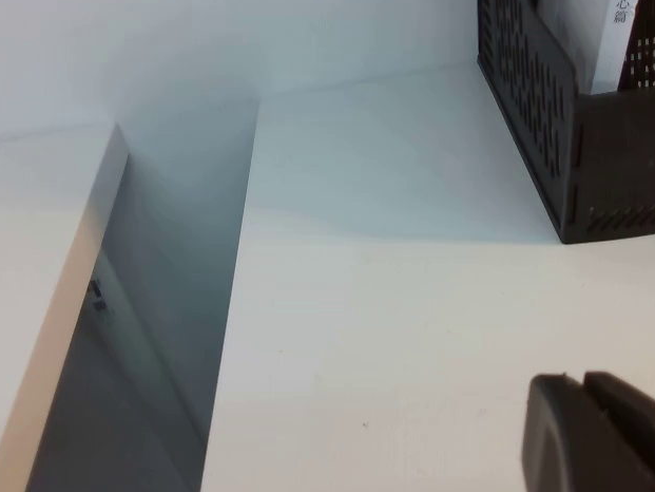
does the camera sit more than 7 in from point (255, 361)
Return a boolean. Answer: true
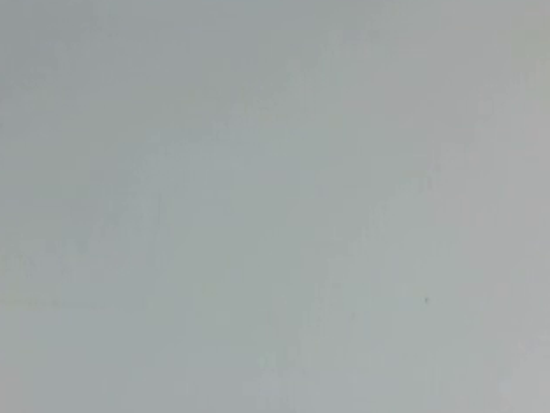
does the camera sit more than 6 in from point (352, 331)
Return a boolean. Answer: true
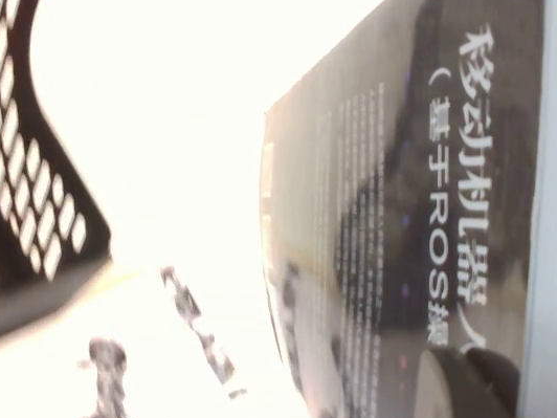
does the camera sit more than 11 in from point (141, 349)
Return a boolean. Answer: true
